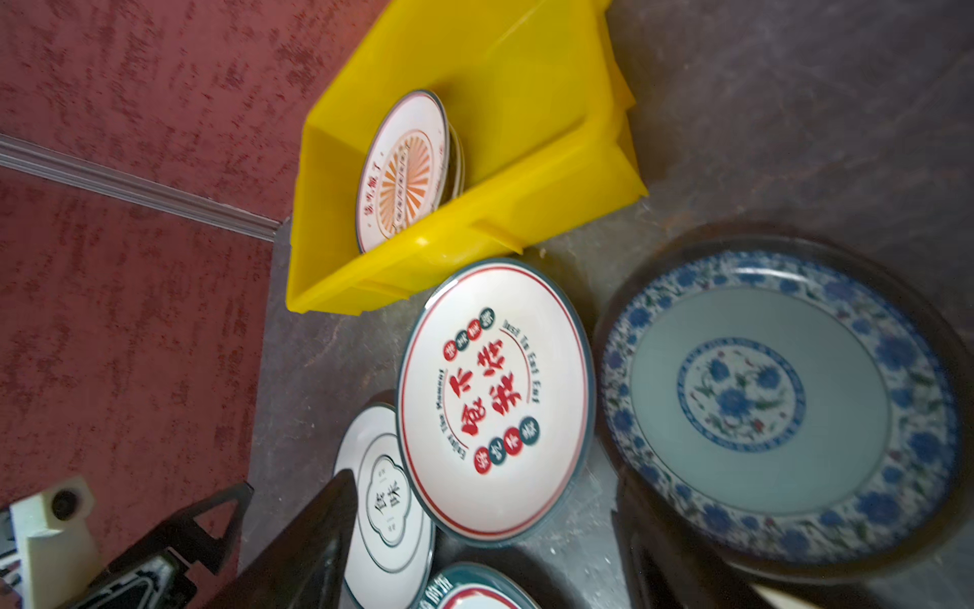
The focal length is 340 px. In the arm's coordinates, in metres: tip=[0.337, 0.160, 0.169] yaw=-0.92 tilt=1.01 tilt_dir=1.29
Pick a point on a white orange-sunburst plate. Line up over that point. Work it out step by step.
White orange-sunburst plate: at (404, 172)
Spot straight below the gripper: (653, 444)
Error right in the image ≈ -0.212 m
Error up in the image ≈ 0.250 m
Image right, in the arm's axes = (cos(yaw), sin(yaw)) = (cos(-0.92), sin(-0.92)) = (0.606, -0.796)
Image up, in the arm's axes = (-sin(yaw), cos(yaw)) = (0.796, 0.606)
Move = error right × image right + error up × image up = -0.212 × (0.606, -0.796) + 0.250 × (0.796, 0.606) = (0.071, 0.320) m
Goal = tip + move = (0.337, 0.160) + (0.071, 0.320) = (0.408, 0.480) m
Length of the move = √(0.071² + 0.320²) = 0.328 m
Lined up already (within 0.02 m)? 0.328 ≥ 0.02, so no
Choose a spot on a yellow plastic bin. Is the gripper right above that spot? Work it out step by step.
Yellow plastic bin: at (515, 62)
Spot straight below the gripper: (653, 444)
Error right in the image ≈ -0.079 m
Error up in the image ≈ 0.320 m
Image right, in the arm's axes = (cos(yaw), sin(yaw)) = (cos(-0.92), sin(-0.92)) = (0.606, -0.796)
Image up, in the arm's axes = (-sin(yaw), cos(yaw)) = (0.796, 0.606)
Move = error right × image right + error up × image up = -0.079 × (0.606, -0.796) + 0.320 × (0.796, 0.606) = (0.207, 0.257) m
Goal = tip + move = (0.337, 0.160) + (0.207, 0.257) = (0.544, 0.417) m
Length of the move = √(0.207² + 0.257²) = 0.330 m
Lined up (within 0.02 m)? 0.330 ≥ 0.02, so no
